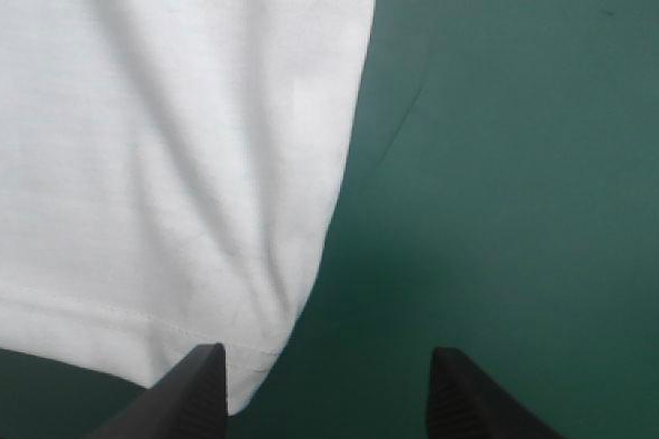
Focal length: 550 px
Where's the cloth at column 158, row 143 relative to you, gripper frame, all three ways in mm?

52 mm left, 41 mm up, 68 mm forward.

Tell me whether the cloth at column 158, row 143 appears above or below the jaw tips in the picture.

Above.

